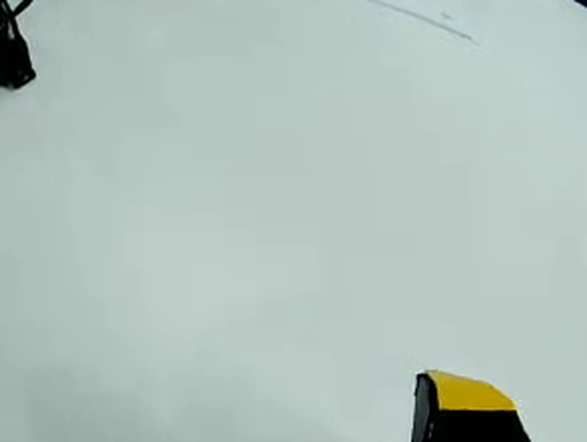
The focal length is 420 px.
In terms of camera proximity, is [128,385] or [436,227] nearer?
[128,385]

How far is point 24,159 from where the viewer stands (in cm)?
24.3

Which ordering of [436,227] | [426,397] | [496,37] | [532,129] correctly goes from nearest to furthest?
[426,397]
[436,227]
[532,129]
[496,37]

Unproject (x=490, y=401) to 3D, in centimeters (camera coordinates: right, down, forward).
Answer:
(5.4, 4.7, 9.6)

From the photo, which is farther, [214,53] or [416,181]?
[214,53]

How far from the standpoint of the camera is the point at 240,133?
281 millimetres

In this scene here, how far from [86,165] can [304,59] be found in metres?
0.21

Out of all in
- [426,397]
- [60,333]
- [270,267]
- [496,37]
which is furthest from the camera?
[496,37]

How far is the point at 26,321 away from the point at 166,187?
0.372 ft

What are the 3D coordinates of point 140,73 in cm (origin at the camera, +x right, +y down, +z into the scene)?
(-12.3, -12.3, 31.7)

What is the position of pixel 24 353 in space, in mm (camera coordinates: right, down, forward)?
(-122, 68, 165)

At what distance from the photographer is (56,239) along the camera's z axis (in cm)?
20.8

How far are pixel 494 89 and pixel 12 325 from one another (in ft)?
1.38

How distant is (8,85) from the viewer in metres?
0.29

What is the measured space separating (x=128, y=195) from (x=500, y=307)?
227mm

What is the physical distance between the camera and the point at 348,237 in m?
0.23

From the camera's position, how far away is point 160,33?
364 millimetres

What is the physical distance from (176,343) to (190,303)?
2.2 centimetres

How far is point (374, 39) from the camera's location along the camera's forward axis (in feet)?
1.28

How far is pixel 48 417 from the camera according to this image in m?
0.15

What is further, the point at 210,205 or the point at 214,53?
the point at 214,53

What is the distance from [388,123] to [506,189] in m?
0.10

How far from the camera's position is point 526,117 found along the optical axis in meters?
0.34
